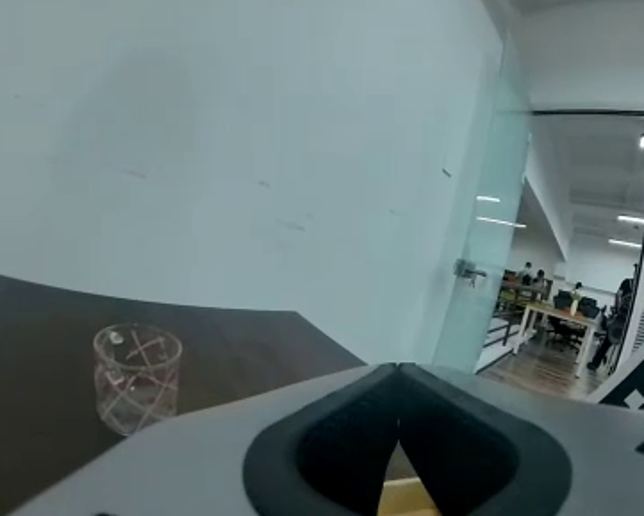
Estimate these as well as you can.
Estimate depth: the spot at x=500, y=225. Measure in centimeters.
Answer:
150.3 centimeters, roughly.
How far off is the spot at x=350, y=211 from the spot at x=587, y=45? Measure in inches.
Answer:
Just about 111.3 inches.
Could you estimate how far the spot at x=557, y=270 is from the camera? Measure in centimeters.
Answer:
About 350.3 centimeters from the camera.
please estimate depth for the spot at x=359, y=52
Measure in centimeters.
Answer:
It's roughly 74.9 centimeters from the lens.
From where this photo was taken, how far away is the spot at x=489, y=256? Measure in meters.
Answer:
Around 1.463 meters.
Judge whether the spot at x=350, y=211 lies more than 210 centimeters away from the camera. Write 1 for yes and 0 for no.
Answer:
0
